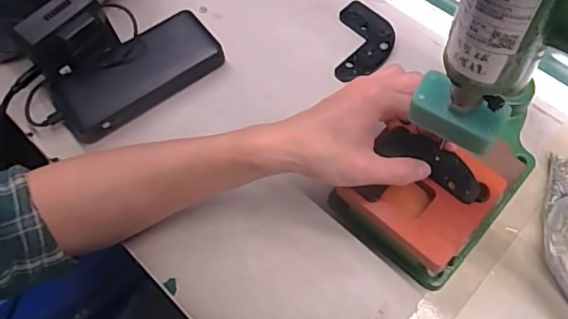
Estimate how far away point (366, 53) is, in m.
0.540
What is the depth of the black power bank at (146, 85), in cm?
51.5
